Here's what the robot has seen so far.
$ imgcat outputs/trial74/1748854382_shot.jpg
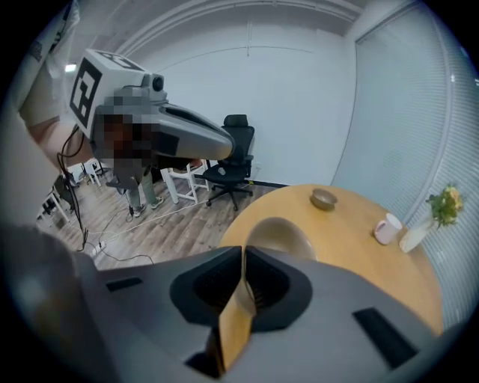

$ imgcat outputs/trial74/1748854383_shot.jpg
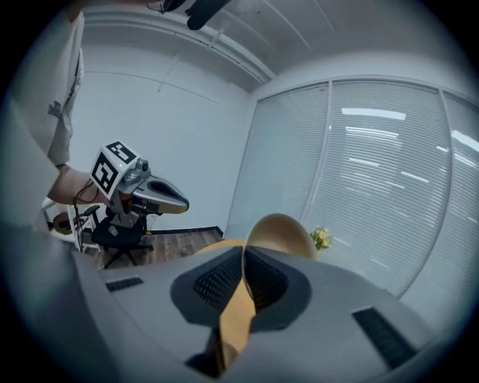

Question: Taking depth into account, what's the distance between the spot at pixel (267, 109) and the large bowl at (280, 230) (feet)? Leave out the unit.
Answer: 6

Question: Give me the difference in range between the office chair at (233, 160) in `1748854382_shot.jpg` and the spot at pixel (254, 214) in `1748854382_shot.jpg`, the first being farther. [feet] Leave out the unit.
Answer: 4

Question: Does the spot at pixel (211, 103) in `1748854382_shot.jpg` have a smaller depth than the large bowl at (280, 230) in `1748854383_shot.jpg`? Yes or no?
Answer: no

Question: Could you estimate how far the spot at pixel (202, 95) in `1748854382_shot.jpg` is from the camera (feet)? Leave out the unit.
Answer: 4

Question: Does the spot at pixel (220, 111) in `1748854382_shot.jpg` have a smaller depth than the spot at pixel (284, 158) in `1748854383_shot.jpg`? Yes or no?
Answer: no

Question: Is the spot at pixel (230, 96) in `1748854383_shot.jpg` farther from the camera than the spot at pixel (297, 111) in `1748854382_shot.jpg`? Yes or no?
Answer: yes

